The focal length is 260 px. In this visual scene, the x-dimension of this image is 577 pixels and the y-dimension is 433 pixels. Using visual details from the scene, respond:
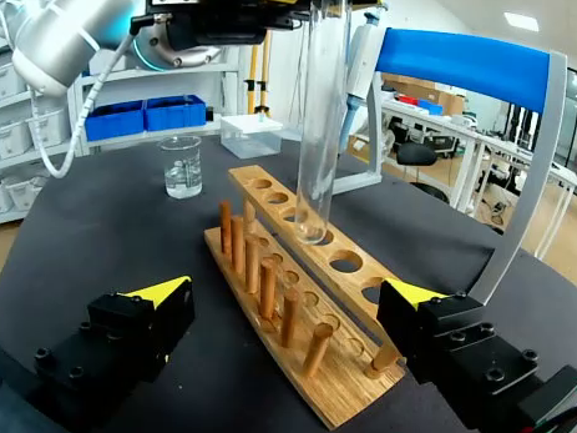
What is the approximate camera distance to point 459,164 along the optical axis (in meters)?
3.143

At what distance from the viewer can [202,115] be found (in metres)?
1.574

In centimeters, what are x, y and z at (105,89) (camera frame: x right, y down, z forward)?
(-152.0, -99.7, 158.3)

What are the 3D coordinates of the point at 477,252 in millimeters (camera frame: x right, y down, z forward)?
(264, 58, 297)

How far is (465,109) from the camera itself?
446.9 centimetres

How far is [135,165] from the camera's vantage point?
1.574 ft

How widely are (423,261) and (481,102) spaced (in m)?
6.012

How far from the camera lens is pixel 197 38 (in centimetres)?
14.2

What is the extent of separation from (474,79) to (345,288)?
0.798 feet

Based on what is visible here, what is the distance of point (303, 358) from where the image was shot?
172mm

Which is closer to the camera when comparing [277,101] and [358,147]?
[358,147]

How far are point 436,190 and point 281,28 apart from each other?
1.568 metres

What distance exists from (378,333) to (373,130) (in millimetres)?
367

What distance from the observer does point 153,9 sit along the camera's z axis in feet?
0.331

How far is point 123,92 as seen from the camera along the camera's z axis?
1.688m

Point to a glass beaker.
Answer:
(180, 166)

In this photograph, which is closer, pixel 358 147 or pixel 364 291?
pixel 364 291

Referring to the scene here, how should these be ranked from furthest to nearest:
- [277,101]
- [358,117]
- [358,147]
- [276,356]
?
[358,117]
[277,101]
[358,147]
[276,356]
